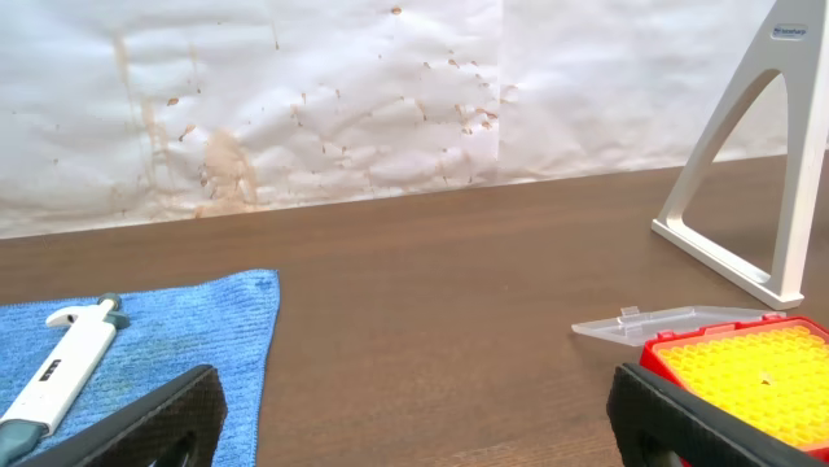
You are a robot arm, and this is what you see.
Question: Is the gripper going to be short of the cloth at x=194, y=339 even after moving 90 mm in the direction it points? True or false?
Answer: true

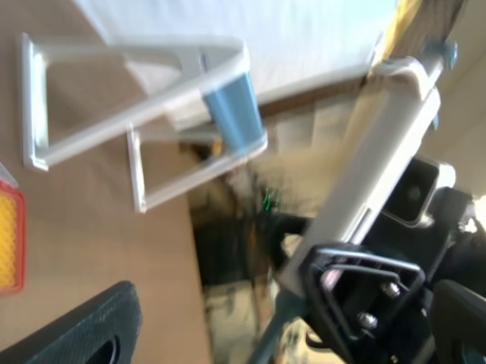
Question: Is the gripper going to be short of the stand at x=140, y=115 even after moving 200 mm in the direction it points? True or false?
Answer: true

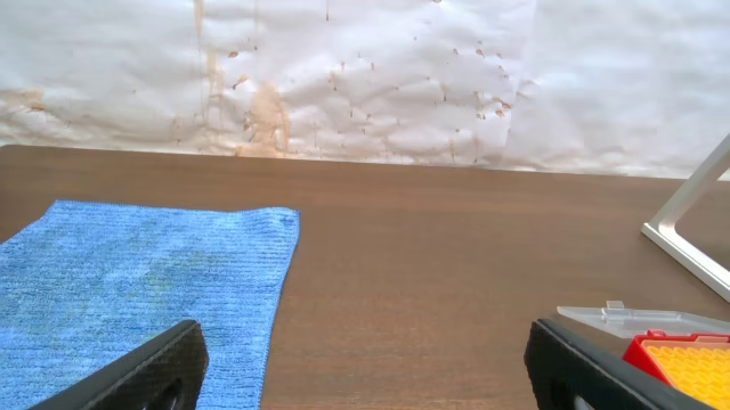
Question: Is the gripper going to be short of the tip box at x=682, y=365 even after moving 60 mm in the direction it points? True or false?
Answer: true

